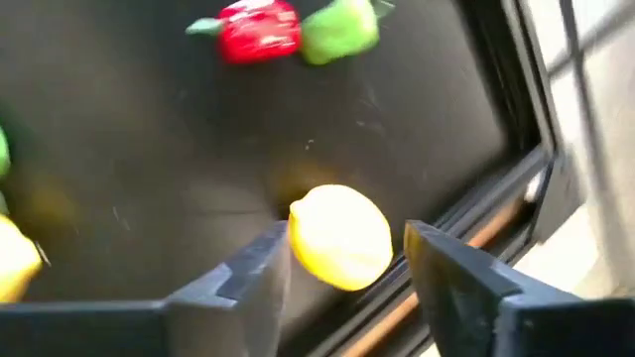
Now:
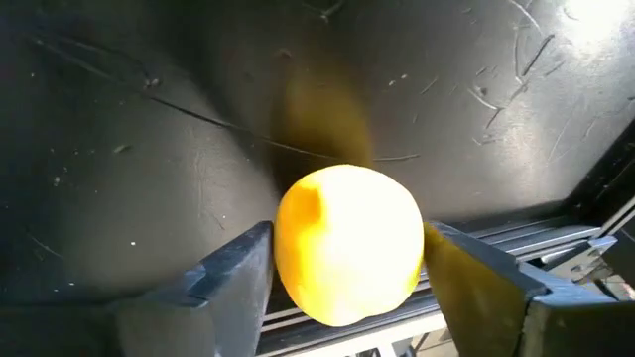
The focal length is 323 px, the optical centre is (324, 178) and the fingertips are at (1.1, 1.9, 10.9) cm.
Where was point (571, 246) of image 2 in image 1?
[540, 174]
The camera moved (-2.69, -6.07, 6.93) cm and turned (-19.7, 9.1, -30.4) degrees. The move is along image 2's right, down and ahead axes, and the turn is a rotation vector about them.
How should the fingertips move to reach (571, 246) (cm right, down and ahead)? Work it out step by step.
In image 1: (540, 174)
Lens distortion: small
Without the rotation = (540, 174) rotated by (19.7, -9.1, 30.4) degrees = (478, 161)
Parallax in x = 478 − 571 = -93 px
Pixels from centre = 478 − 324 = 154 px
Depth = (focal length × move right − pixels from centre × move ahead) ÷ parallax = (323 × (-2.69) − 154 × 6.93) ÷ (-93) = (-868.87 − 1067.22) ÷ (-93) = -1936.09 ÷ (-93) = 20.8 cm
Right of the camera ≈ 16.1 cm
Down from the camera ≈ 4.5 cm
Offset = (right, down, depth) − fingertips = (16.1, 4.5, 20.8) − (1.1, 1.9, 10.9) = (15.0, 2.6, 9.9) cm
Between the fingers? no
